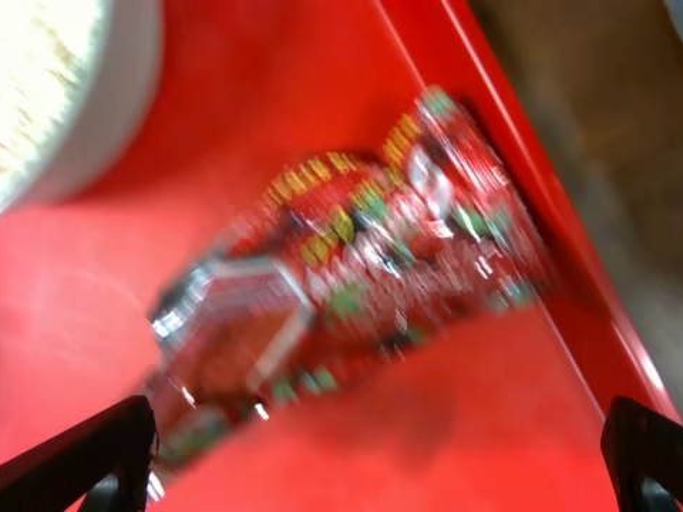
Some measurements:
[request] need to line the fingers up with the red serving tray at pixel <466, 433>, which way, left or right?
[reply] right
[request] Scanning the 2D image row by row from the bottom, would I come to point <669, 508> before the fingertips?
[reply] yes
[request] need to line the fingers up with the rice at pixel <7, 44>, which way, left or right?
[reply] left
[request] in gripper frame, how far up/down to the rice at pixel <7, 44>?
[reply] up 7.0 cm
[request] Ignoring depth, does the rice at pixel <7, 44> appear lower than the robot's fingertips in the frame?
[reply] no
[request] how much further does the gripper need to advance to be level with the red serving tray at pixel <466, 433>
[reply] 3.2 cm
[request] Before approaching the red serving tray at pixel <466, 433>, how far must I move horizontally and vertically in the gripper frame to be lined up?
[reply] right 2.6 cm / down 3.7 cm
